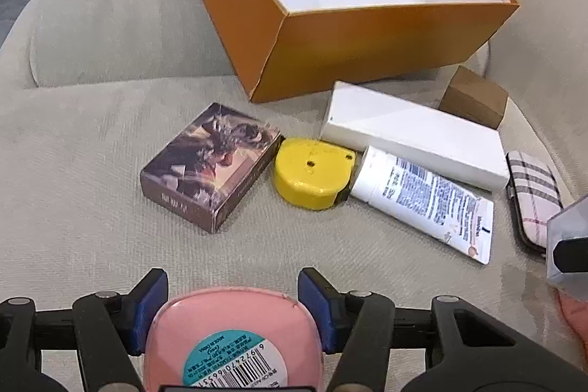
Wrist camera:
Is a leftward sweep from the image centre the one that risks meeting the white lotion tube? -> no
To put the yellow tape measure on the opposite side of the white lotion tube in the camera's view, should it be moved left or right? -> right
